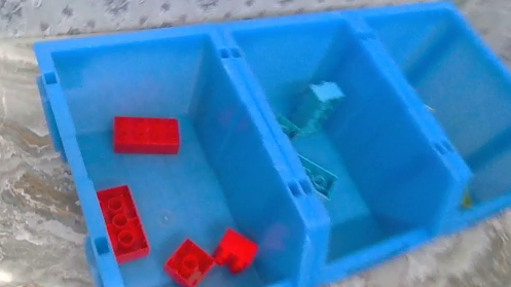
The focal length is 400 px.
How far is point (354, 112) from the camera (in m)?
0.425
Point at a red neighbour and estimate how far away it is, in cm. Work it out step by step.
Position in the image: (138, 135)
Opposite edges: (114, 135), (179, 135)
Size in pixels = 179 - 114 = 65 px
Real size: about 6.3 cm
Distance = focal length * real size / size in pixels = 400 * 6.3 / 65 = 38.8 cm
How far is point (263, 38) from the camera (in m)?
0.380
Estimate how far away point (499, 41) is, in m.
0.625
